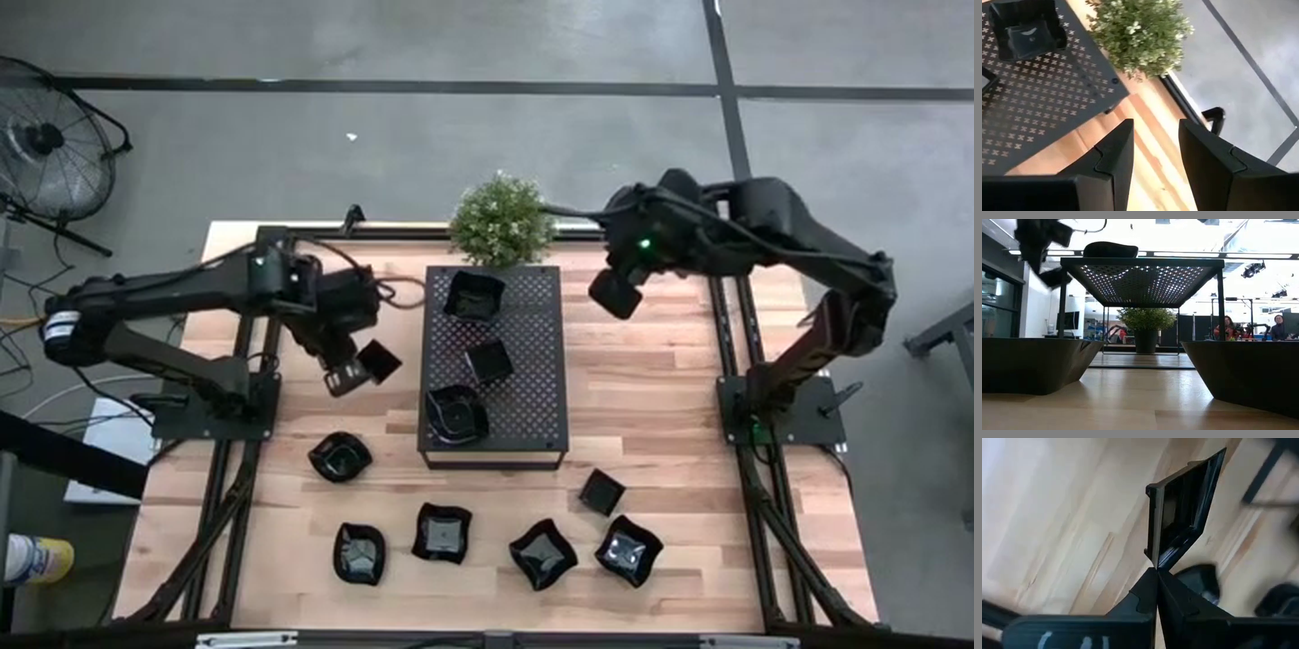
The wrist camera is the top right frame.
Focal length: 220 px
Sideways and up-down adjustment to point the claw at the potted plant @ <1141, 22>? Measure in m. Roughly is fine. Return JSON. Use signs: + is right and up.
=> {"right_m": -0.01, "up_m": 0.03}
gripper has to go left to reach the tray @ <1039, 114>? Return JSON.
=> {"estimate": true}
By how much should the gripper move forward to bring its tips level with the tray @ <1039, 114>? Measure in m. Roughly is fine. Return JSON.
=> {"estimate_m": 0.17}
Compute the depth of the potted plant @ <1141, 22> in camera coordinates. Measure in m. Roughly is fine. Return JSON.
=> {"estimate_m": 0.35}
